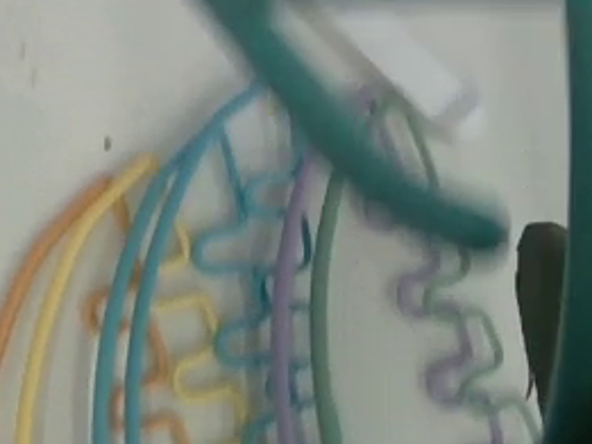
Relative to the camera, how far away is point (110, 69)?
51.0cm

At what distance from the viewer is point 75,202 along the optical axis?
49.1 centimetres

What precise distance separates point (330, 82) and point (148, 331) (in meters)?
0.166

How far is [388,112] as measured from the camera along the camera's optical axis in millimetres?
536

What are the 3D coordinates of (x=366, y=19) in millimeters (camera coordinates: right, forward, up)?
(38, 530, 111)

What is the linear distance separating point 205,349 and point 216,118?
0.116 metres

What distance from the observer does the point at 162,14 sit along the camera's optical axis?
52.2cm

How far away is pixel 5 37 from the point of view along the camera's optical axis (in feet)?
1.642

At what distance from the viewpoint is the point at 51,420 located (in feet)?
1.540

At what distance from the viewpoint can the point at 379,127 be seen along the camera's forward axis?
20.88 inches

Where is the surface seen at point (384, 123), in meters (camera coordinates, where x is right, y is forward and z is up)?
(0.047, 0.534, 0.054)

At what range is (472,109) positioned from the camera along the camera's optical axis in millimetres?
530

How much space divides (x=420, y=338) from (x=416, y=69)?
143 mm

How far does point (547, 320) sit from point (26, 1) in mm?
431

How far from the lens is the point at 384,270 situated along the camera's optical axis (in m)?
0.522

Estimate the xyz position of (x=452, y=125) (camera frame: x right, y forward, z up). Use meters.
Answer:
(0.083, 0.530, 0.053)

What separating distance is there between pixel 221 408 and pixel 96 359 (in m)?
0.066

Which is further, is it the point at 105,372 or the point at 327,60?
the point at 327,60

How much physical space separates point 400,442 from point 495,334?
0.076 meters
